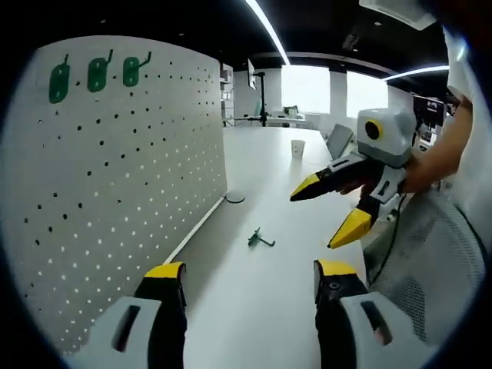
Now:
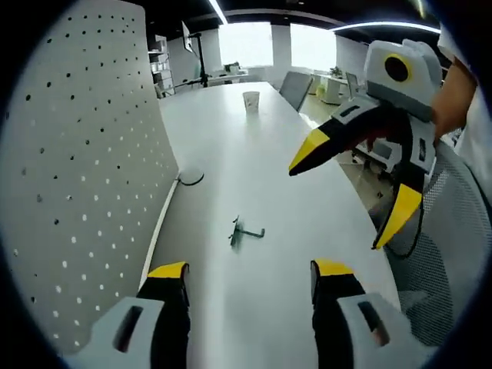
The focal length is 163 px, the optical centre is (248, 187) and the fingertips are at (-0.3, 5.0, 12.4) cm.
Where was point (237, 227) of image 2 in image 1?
[256, 235]
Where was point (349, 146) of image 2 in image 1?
[339, 188]
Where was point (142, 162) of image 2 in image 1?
[197, 174]
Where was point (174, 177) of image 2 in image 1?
[222, 194]
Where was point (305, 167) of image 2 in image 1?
[302, 197]
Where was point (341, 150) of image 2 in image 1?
[330, 190]
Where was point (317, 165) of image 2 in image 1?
[311, 198]
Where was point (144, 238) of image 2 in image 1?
[178, 236]
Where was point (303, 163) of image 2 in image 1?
[299, 194]
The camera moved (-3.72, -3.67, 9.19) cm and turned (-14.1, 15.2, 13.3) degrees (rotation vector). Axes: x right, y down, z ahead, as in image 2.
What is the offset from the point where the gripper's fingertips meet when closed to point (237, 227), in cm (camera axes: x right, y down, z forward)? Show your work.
In image 1: (256, 235)
Lens distortion: small
Without the rotation = (256, 235) rotated by (14.1, -15.2, -13.3) degrees = (219, 196)
Disparity in y = 196 - 227 = -31 px
Pixels from centre = 196 - 187 = 9 px
Depth = (focal length * move down - pixels from centre * move ahead) / disparity = (163 * (-3.67) - 9 * 9.19) / (-31) = (-598.21 - 82.71) / (-31) = -680.92 / (-31) = 22.0 cm
Right of the camera ~ -1.6 cm
Down from the camera ~ 5.5 cm
From the fingertips = (right, down, depth) - fingertips = (-1.6, 5.5, 22.0) - (-0.3, 5.0, 12.4) = (-1.3, 0.5, 9.6) cm
Between the fingers? no
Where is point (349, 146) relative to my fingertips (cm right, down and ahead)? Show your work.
In image 1: (339, 188)
Lens distortion: too large to triangulate
Estimated depth ~ 13.3 cm
Right of the camera ~ 9.8 cm
Down from the camera ~ -4.0 cm
From the fingertips = (right, down, depth) - fingertips = (9.8, -4.0, 13.3) - (-0.3, 5.0, 12.4) = (10.1, -9.0, 0.9) cm
Between the fingers? no
